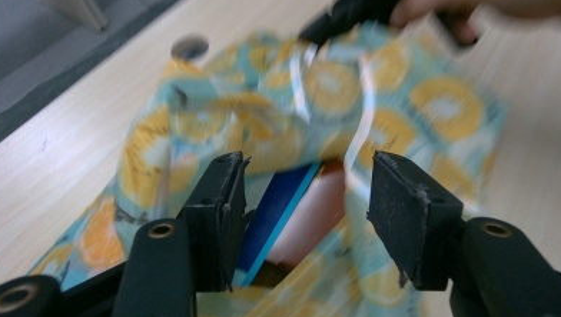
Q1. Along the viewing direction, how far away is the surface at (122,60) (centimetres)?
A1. Approximately 40.0 centimetres.

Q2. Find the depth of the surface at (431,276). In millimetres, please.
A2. Approximately 74 millimetres.

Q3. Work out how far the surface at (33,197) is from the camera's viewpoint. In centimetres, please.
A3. Approximately 30.6 centimetres.

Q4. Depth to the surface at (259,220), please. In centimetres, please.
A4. Approximately 24.7 centimetres.

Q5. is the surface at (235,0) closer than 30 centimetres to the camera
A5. No.

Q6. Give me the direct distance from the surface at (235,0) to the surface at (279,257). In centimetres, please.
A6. Approximately 37.6 centimetres.

